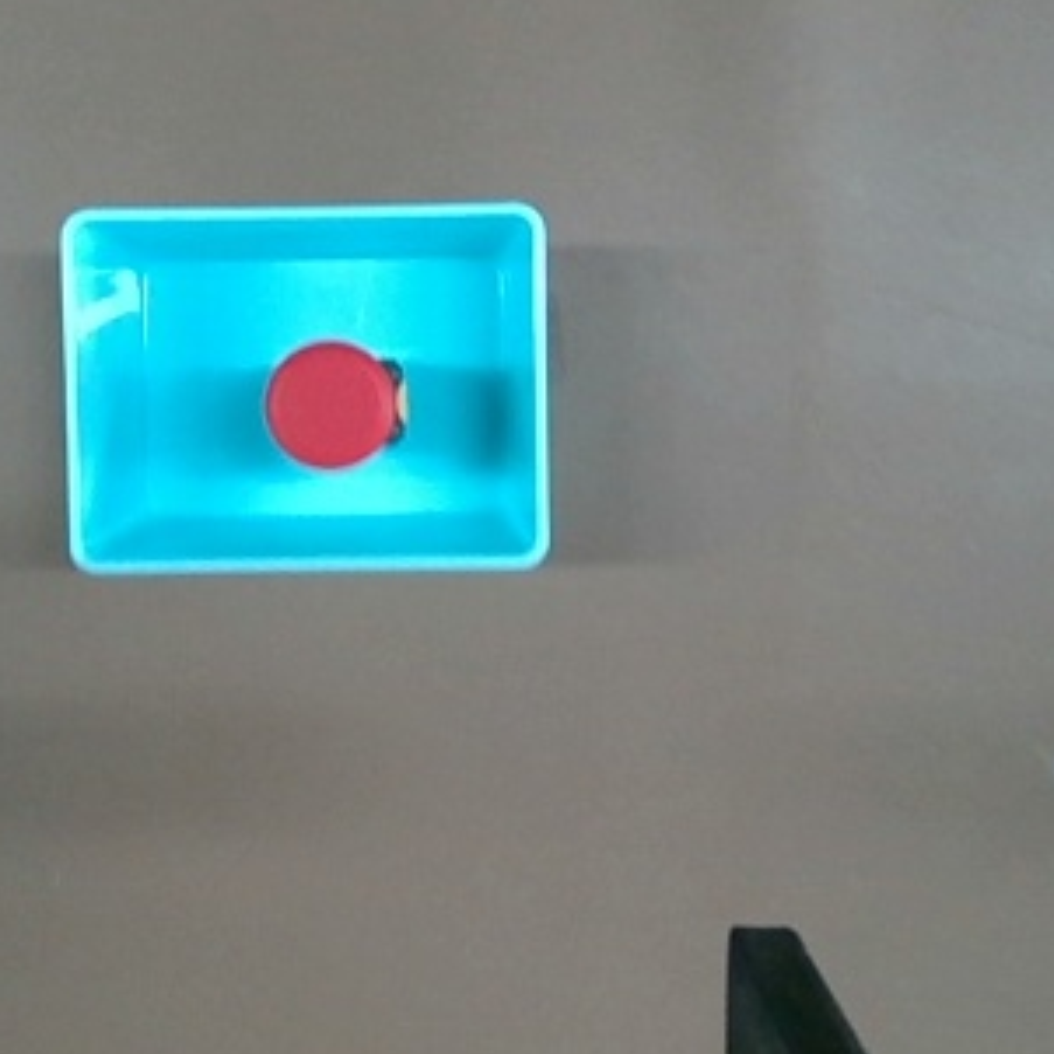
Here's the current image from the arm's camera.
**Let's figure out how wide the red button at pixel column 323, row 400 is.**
0.042 m or so.

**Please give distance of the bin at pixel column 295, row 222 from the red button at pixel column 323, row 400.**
It's about 0.065 m.

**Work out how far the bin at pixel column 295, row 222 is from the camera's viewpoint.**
It's 0.435 m away.

